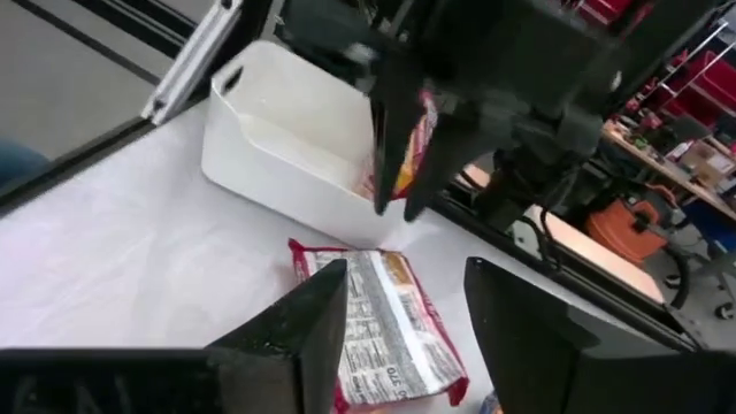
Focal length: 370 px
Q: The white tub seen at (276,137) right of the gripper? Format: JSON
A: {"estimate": false}
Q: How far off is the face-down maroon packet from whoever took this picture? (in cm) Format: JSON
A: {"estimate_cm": 24.8}
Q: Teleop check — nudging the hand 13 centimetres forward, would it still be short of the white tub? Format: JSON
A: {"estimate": true}
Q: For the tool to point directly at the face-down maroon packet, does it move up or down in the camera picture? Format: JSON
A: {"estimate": "down"}
